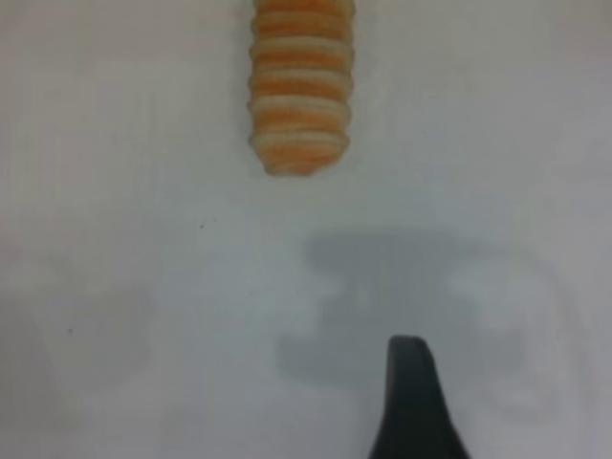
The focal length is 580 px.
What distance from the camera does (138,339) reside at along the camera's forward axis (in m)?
0.368

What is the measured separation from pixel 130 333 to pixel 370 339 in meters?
0.152

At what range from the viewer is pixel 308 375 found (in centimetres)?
37.0

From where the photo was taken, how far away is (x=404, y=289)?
0.375 m

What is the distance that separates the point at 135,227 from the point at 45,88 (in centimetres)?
10.6

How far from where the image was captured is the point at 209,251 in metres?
0.372

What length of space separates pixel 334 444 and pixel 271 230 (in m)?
0.140

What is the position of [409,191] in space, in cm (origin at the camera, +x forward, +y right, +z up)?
(37.9, 7.1, 2.8)

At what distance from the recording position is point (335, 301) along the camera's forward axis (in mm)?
373

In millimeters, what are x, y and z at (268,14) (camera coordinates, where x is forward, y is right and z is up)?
(346, -19, 130)

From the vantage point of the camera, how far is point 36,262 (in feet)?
1.208

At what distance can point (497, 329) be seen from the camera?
14.80 inches

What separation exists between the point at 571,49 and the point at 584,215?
0.364 ft

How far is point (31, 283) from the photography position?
36.7cm

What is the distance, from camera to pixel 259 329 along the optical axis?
0.371 m

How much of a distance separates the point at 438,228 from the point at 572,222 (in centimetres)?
8.7

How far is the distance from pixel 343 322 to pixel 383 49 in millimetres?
181

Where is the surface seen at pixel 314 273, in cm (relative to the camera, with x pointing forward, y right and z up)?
(37.4, 0.9, -2.5)
